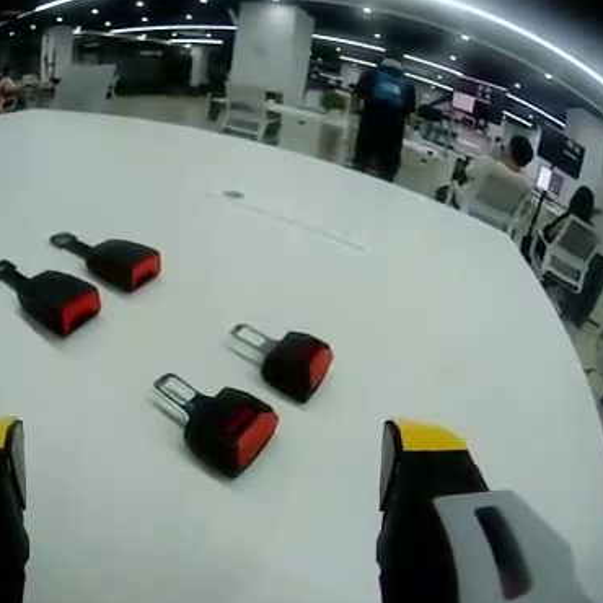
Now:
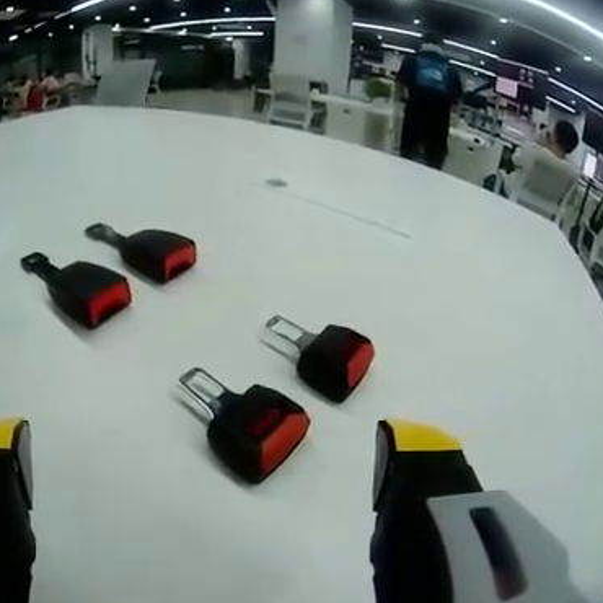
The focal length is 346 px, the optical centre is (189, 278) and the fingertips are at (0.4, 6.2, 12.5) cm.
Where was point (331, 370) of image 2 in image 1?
[294, 373]
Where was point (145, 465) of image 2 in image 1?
[128, 464]
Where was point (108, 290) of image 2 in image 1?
[78, 300]
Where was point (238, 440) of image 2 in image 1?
[216, 439]
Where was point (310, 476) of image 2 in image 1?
[280, 471]
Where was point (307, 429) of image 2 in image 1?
[275, 427]
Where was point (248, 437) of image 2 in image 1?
[225, 435]
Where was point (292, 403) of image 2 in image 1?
[262, 404]
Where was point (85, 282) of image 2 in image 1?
[55, 291]
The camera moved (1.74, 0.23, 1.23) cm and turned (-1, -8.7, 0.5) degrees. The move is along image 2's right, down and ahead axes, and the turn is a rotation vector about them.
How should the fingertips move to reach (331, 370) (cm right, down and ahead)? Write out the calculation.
In image 1: (294, 373)
Lens distortion: too large to triangulate
Estimated depth ≈ 21.3 cm
Right of the camera ≈ 9.5 cm
Down from the camera ≈ 6.2 cm
From the fingertips = (right, down, depth) - fingertips = (9.5, 6.2, 21.3) - (0.4, 6.2, 12.5) = (9.1, 0.0, 8.8) cm
If I closed now, would that point be between the fingertips? no
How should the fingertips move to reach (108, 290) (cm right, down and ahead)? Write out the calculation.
In image 1: (78, 300)
Lens distortion: too large to triangulate
Estimated depth ≈ 28.0 cm
Right of the camera = (x - centre x) × depth / focal length = (108 - 189) × 28.0 / 346 = -6.6 cm
Down from the camera = (y - centre y) × depth / focal length = (290 - 278) × 28.0 / 346 = 1.0 cm
From the fingertips = (right, down, depth) - fingertips = (-6.6, 1.0, 28.0) - (0.4, 6.2, 12.5) = (-7.0, -5.2, 15.5) cm
If I closed now, would that point be between the fingertips? no
